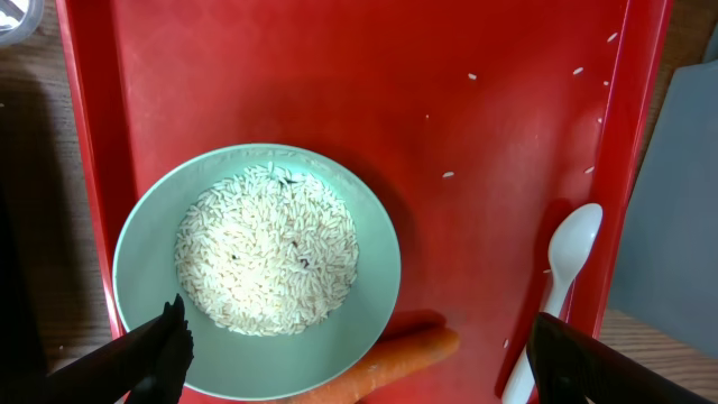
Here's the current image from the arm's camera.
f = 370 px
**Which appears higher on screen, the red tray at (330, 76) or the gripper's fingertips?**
The red tray at (330, 76).

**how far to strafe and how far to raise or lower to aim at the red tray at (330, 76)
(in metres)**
Left 0.014 m; up 0.048 m.

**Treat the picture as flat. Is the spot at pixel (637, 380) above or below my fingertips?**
Below.

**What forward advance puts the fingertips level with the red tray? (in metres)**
0.125 m.

